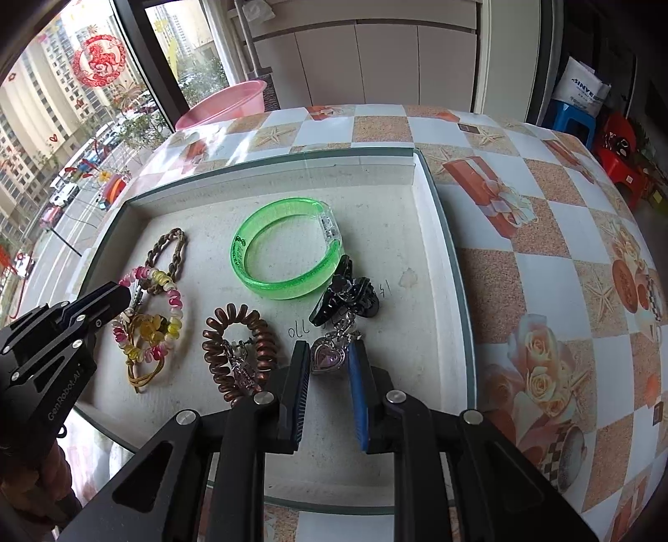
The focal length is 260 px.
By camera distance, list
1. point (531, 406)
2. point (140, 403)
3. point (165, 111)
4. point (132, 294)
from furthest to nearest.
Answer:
point (165, 111) > point (132, 294) > point (140, 403) > point (531, 406)

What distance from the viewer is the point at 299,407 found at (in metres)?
0.077

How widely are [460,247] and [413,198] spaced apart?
0.169 ft

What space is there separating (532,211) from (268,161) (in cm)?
22.3

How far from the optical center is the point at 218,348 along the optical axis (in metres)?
0.123

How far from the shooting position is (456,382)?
0.100 meters

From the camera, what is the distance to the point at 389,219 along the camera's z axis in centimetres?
17.1

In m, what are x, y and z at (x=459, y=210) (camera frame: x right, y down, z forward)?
(0.100, -0.056, 0.170)

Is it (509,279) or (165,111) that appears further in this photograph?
(165,111)

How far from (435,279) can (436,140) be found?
0.174 m

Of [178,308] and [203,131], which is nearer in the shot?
[178,308]

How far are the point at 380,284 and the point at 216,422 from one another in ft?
0.370

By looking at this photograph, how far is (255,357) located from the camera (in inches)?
5.07

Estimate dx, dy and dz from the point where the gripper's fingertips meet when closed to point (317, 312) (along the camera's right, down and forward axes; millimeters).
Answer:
(-6, -22, 3)

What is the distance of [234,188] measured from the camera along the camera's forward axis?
0.199 m

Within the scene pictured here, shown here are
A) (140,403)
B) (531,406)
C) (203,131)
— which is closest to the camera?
(531,406)

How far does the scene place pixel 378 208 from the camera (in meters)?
0.178

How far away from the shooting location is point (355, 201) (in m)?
0.183

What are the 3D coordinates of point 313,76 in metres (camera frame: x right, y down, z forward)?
(-0.072, -1.070, 0.993)

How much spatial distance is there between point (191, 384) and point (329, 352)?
0.089 metres

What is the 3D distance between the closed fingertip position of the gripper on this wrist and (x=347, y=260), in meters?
0.053

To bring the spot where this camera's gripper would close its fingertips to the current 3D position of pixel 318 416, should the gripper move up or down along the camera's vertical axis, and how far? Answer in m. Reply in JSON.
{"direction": "down", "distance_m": 0.030}

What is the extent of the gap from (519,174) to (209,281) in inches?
11.45

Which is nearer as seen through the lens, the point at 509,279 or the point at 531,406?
the point at 531,406

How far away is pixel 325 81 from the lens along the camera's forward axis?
1020mm

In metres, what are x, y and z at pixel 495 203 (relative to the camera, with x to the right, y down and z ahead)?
(0.137, -0.066, 0.168)

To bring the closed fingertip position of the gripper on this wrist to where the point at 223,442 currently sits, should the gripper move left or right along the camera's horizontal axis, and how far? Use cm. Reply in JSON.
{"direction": "left", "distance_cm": 2.9}
